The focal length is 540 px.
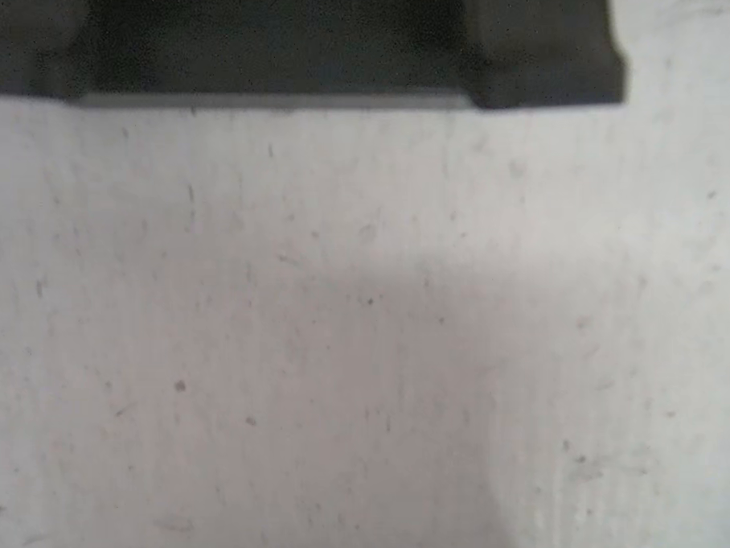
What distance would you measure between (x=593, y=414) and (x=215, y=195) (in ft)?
0.231

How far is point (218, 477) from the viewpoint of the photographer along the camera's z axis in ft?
0.274

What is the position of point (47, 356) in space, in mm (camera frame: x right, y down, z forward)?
(-49, 12, 77)

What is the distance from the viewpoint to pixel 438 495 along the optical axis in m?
0.091

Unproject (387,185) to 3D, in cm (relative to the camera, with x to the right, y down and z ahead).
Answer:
(0.3, -1.1, 8.5)

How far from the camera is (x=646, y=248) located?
0.308ft

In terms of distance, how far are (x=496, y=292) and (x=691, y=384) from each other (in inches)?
1.51

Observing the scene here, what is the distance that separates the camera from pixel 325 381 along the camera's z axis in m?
0.086

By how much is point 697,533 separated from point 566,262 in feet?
0.183

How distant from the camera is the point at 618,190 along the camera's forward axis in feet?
0.302

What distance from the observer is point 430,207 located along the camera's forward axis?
8.6 cm

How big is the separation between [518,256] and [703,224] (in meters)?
0.030

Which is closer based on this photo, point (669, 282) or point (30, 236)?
point (30, 236)

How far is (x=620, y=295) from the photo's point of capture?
0.308 feet

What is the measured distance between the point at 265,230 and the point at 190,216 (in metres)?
0.011

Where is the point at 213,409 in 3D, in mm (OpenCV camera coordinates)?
(-24, 21, 83)

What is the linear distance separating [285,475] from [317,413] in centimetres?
1.1

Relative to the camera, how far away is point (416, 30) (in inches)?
2.83

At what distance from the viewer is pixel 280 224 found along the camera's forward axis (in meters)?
0.082
